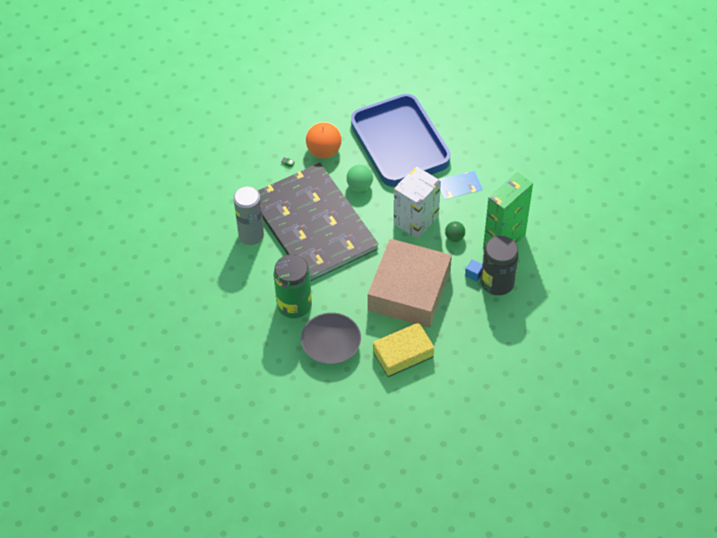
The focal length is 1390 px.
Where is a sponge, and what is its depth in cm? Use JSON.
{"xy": [403, 350], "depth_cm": 266.6}
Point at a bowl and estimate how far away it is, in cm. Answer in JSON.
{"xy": [331, 338], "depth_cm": 272.0}
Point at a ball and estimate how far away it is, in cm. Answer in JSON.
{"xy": [359, 177], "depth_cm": 288.9}
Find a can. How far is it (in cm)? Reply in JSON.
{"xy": [248, 215], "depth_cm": 276.9}
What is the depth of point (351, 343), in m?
2.708
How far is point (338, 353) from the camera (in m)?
2.700
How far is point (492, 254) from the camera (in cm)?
269.0
